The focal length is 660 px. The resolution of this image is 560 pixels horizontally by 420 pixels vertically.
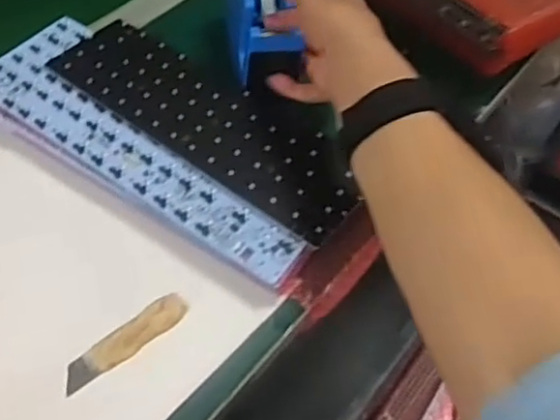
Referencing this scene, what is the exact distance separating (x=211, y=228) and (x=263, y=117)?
0.114 metres

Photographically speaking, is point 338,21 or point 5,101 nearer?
point 338,21

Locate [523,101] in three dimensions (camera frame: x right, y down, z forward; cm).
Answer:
(50.2, -23.4, 148.1)

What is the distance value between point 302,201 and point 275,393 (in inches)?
22.00

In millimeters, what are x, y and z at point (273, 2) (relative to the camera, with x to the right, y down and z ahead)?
(-5, -175, 553)

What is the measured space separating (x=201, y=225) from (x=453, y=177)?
0.563 feet

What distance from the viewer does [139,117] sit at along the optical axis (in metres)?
0.516

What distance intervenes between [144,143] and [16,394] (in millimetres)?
198

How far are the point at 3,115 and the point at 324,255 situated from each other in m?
0.275

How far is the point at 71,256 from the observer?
0.483 metres

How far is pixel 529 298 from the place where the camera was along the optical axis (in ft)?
1.096

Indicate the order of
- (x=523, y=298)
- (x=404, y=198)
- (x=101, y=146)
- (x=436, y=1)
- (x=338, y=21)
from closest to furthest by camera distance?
(x=523, y=298) → (x=404, y=198) → (x=338, y=21) → (x=101, y=146) → (x=436, y=1)

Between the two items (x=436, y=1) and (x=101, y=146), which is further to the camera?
(x=436, y=1)

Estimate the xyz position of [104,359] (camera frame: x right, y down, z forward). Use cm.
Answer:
(-10.9, 9.2, 41.3)

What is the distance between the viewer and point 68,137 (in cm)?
49.5

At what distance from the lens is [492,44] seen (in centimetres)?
57.2

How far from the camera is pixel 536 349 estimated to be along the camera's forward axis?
0.325 metres

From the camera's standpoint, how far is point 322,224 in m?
0.469

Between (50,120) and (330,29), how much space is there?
0.747 feet

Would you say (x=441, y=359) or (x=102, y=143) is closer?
(x=441, y=359)

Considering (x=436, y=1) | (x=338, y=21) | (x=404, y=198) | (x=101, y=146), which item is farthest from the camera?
(x=436, y=1)

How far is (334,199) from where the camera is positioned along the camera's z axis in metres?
0.484

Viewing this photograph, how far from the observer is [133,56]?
556 millimetres
